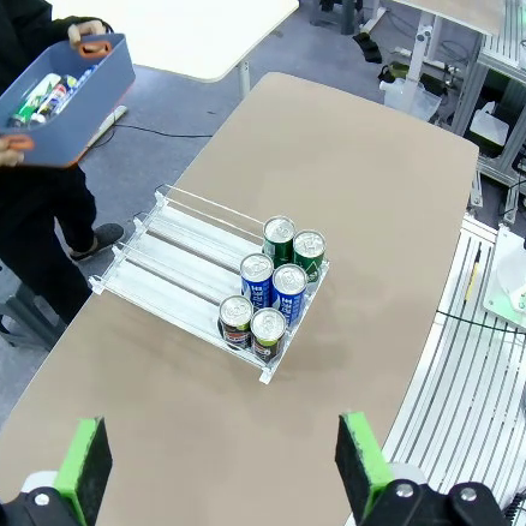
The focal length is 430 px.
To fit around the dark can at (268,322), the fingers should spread 45 mm.
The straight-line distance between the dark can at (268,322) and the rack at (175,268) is 264 mm.
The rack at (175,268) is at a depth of 817 mm.
